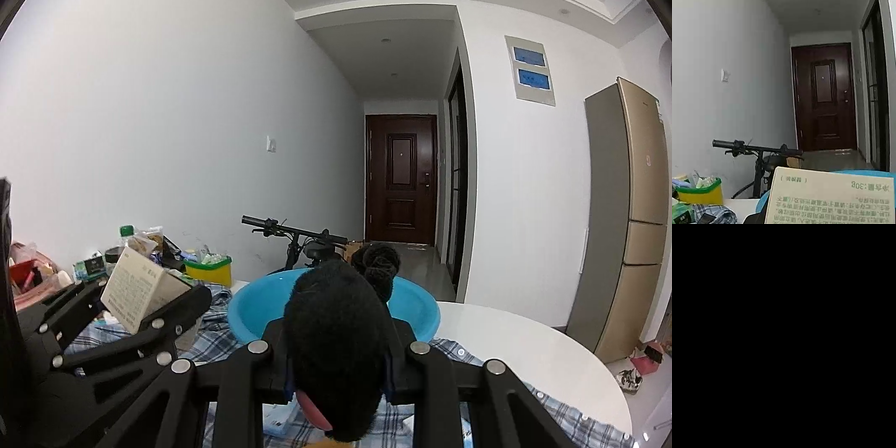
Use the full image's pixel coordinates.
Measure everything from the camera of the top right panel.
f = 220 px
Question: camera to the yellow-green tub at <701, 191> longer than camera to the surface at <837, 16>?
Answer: no

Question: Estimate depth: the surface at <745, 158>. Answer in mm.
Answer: 1786 mm

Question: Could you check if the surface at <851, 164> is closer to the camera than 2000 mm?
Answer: no

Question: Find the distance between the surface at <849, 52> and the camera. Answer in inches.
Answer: 163.8 in

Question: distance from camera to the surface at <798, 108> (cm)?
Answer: 446.6 cm

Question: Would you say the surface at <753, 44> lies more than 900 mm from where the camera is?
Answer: yes

